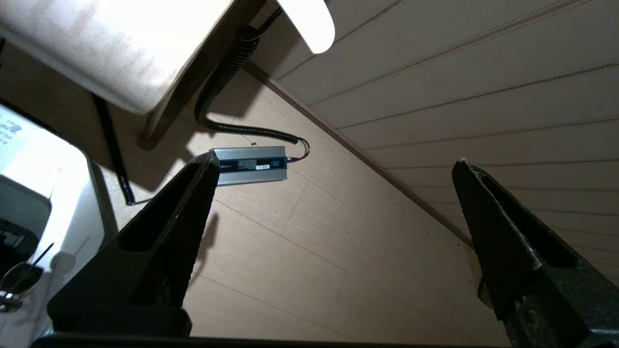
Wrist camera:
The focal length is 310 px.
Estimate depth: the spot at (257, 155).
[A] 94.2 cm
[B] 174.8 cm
[A]
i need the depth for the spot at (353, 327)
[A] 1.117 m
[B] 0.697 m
[A]
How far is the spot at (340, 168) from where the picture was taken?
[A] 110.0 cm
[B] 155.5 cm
[A]
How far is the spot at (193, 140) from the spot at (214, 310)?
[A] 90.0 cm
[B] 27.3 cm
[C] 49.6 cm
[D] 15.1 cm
[C]
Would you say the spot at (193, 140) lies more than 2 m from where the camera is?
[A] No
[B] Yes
[A]
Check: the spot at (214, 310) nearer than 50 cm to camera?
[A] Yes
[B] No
[B]
